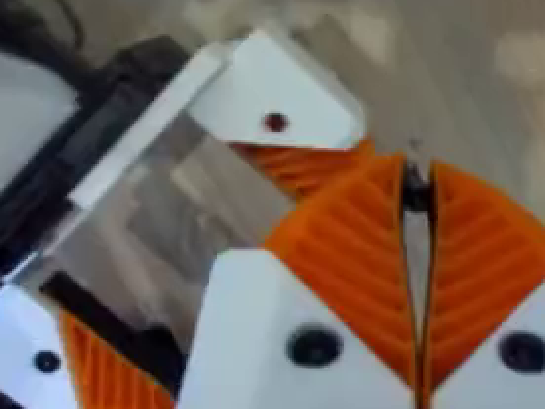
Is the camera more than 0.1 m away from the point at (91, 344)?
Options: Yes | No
Yes
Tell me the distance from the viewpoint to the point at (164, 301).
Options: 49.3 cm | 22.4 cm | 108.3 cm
49.3 cm
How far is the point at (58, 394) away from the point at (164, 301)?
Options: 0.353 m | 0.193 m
0.193 m
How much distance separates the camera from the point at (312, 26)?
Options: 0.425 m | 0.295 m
0.425 m
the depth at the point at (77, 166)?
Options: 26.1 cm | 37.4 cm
26.1 cm
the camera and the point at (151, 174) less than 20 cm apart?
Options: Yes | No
No
